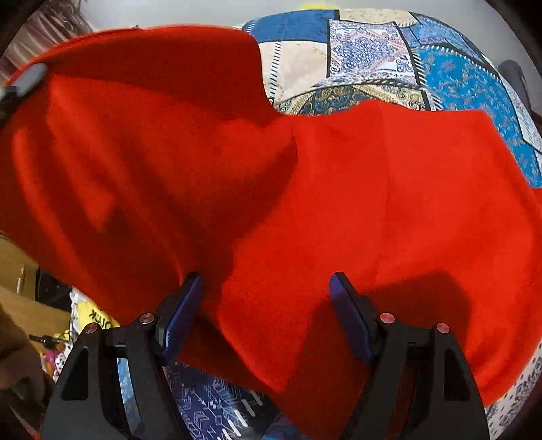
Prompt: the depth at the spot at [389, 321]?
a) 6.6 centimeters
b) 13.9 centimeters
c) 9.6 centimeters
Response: a

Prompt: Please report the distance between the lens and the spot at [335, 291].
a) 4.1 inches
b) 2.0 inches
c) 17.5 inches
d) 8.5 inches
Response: a

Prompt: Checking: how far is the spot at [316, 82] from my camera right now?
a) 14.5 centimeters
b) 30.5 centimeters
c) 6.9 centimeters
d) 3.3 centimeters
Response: b

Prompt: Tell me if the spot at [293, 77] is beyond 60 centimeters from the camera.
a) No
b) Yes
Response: a

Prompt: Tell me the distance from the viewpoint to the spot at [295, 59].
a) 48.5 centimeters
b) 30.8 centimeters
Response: b

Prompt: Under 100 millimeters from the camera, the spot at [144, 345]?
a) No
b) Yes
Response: b

